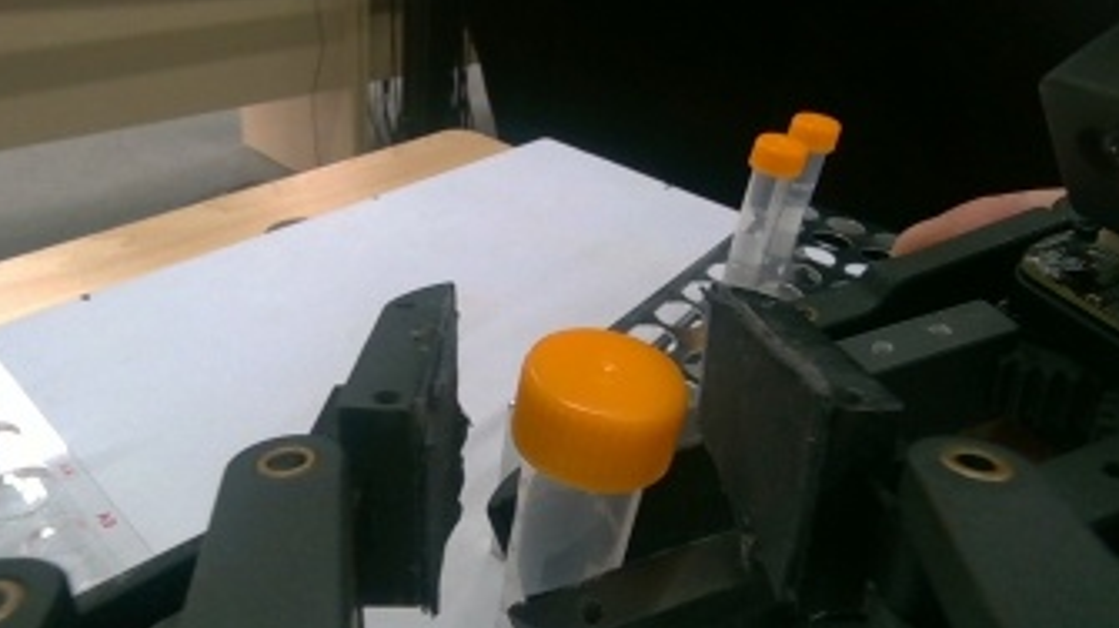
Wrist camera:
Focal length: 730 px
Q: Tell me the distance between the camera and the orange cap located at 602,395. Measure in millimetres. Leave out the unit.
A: 87
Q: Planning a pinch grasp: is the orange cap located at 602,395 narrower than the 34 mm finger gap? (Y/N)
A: Y.
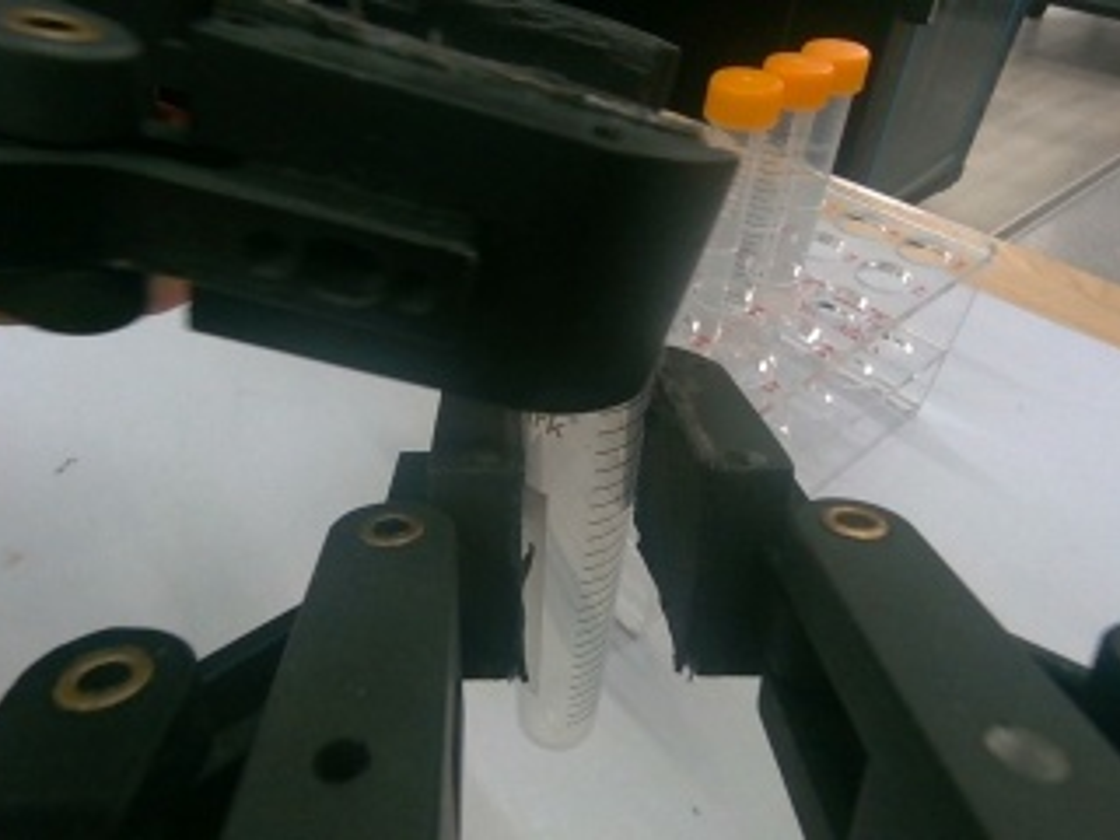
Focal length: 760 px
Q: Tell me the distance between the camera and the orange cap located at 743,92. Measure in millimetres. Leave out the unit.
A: 212
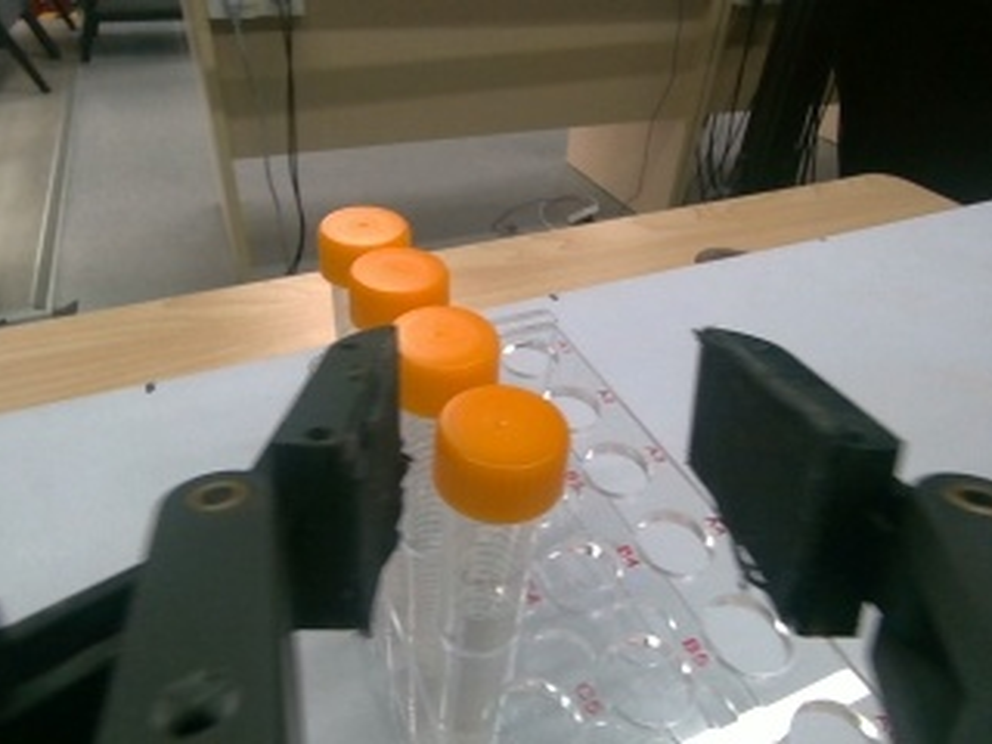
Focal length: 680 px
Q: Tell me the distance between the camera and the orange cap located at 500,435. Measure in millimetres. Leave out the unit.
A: 100
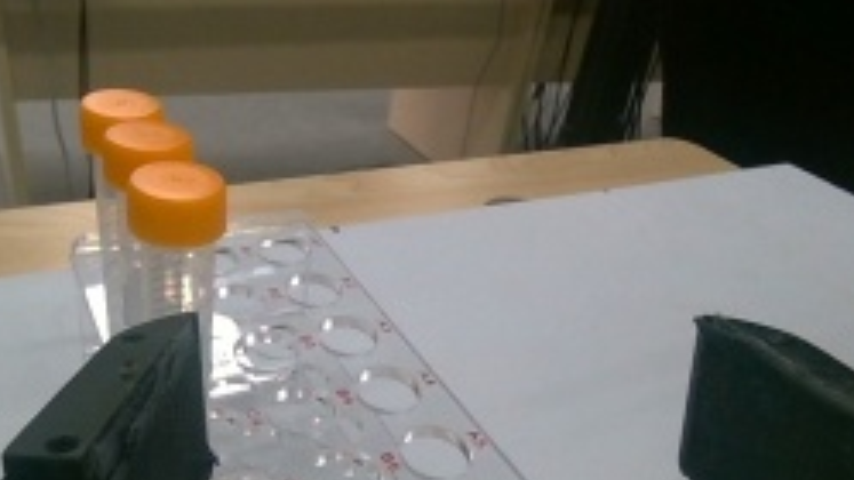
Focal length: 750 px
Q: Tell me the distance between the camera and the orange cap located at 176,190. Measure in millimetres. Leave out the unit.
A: 155
